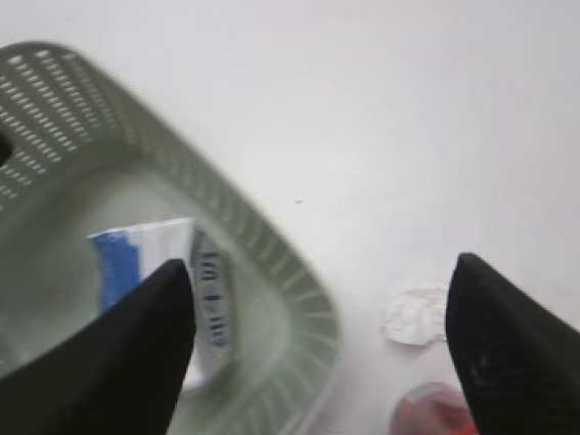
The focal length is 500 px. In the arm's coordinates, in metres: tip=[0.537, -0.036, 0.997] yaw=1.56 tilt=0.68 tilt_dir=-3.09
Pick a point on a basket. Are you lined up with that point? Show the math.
Basket: at (296, 304)
Where the gripper would land if lowered vertically: (337, 312)
Gap right in the picture ≈ -0.028 m
Gap up in the picture ≈ 0.006 m
Picture right, in the arm's axes = (cos(yaw), sin(yaw)) = (cos(1.56), sin(1.56)) = (0.011, 1.000)
Picture up, in the arm's axes = (-sin(yaw), cos(yaw)) = (-1.000, 0.011)
Move = gap right × picture right + gap up × picture up = -0.028 × (0.011, 1.000) + 0.006 × (-1.000, 0.011) = (-0.006, -0.028) m
Goal = tip + move = (0.537, -0.036) + (-0.006, -0.028) = (0.531, -0.064) m
Length of the move = √((-0.006)² + (-0.028)²) = 0.029 m
Lined up (within 0.02 m)? 0.029 ≥ 0.02, so no
